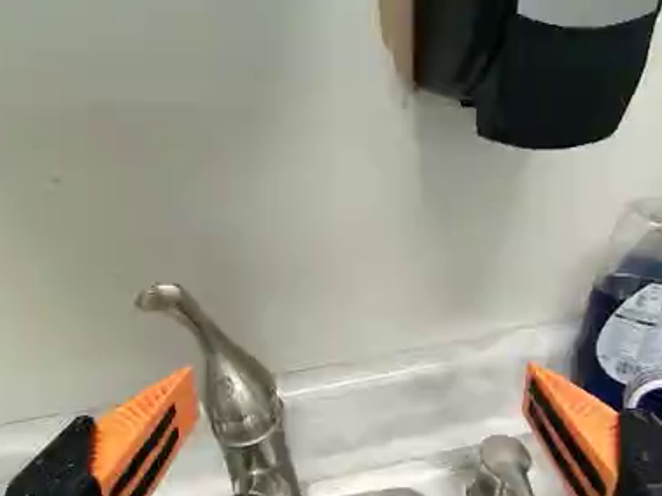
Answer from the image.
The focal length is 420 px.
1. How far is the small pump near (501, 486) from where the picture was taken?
329 mm
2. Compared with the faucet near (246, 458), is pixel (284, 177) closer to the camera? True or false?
false
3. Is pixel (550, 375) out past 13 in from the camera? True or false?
false
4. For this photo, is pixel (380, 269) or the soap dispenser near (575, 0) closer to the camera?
the soap dispenser near (575, 0)
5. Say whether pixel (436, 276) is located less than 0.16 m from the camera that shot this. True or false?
false
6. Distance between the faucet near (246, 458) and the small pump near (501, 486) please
220 mm
